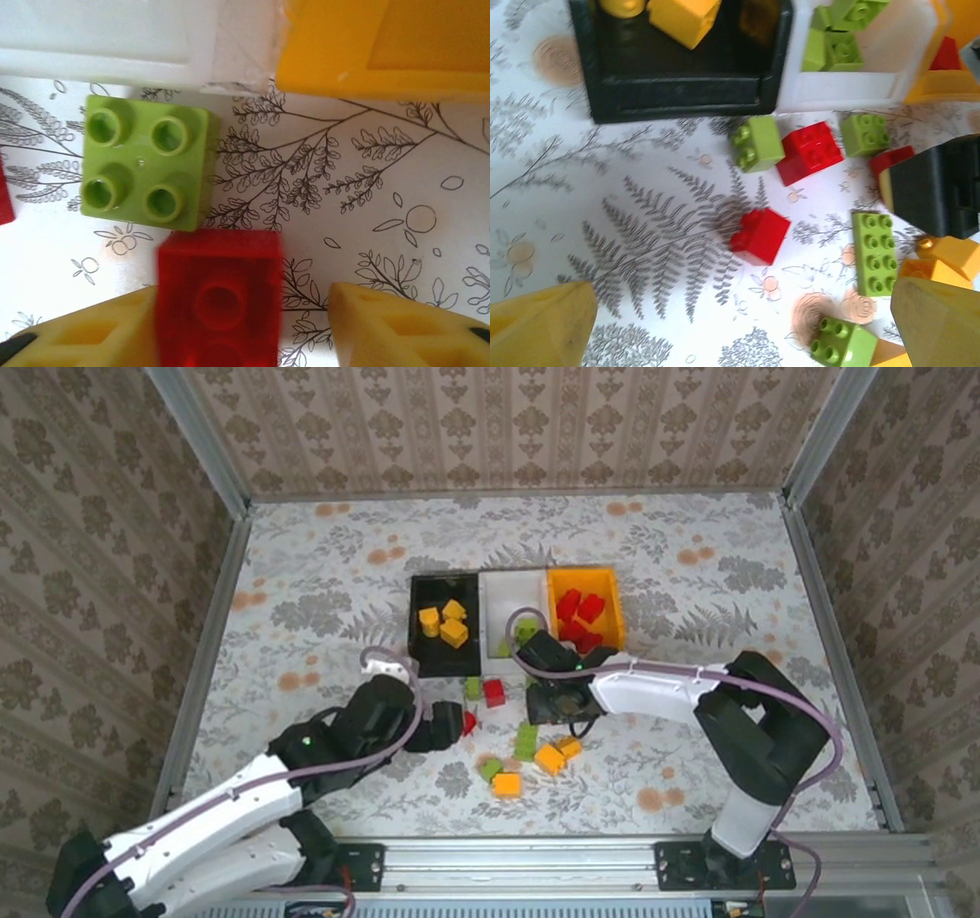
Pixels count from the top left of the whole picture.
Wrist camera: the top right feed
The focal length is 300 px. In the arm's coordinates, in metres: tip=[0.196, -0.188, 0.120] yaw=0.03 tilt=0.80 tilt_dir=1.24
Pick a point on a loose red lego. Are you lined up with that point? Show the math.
Loose red lego: pixel (759, 235)
Where the gripper would land if lowered vertically: (685, 282)
Offset right in the image ~ 0.039 m
Offset up in the image ~ 0.027 m
Image right, in the arm's axes = (cos(yaw), sin(yaw)) = (cos(0.03), sin(0.03)) = (1.000, 0.030)
Image up, in the arm's axes = (-sin(yaw), cos(yaw)) = (-0.030, 1.000)
Move = offset right * image right + offset up * image up = 0.039 * (1.000, 0.030) + 0.027 * (-0.030, 1.000) = (0.038, 0.028) m
Goal = tip + move = (0.196, -0.188) + (0.038, 0.028) = (0.234, -0.160) m
Length of the move = sqrt(0.038**2 + 0.028**2) = 0.047 m
Lined up (within 0.02 m)? 0.047 >= 0.02, so no
